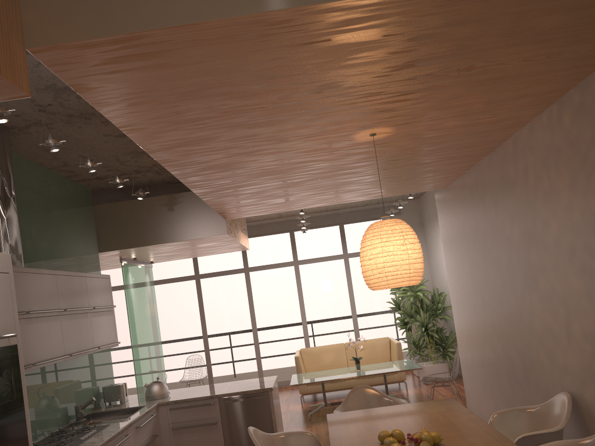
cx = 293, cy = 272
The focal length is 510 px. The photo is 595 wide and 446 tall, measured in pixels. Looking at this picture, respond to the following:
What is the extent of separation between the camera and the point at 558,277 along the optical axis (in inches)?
140

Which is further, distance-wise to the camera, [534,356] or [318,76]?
[534,356]

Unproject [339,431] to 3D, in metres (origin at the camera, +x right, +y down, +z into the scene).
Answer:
(0.32, 1.11, 3.59)

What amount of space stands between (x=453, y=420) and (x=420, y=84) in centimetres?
219

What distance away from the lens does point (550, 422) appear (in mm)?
3718

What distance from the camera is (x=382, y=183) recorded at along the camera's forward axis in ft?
16.9

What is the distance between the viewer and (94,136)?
14.5ft

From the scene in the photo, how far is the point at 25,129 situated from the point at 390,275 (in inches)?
122

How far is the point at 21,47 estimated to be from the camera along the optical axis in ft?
5.84

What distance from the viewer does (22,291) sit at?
3.69m

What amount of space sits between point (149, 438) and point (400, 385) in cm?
514

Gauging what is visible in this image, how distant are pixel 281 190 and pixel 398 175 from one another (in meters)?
1.13

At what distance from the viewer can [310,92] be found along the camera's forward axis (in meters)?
2.55

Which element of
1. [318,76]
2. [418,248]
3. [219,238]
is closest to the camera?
[318,76]

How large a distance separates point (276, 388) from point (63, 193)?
3111mm

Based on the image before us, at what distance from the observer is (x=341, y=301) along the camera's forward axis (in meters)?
10.4

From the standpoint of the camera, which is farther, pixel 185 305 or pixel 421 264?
pixel 185 305

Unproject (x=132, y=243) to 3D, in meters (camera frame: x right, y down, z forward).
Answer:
(-1.92, -0.35, 6.09)

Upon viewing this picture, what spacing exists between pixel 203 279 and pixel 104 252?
174 inches

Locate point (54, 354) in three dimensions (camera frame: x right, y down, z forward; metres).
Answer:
(-1.87, 0.64, 4.01)

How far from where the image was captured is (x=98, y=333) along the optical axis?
4873 millimetres

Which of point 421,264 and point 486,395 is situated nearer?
point 421,264

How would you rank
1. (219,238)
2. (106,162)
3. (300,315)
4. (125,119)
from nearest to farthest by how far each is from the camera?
(125,119)
(106,162)
(219,238)
(300,315)
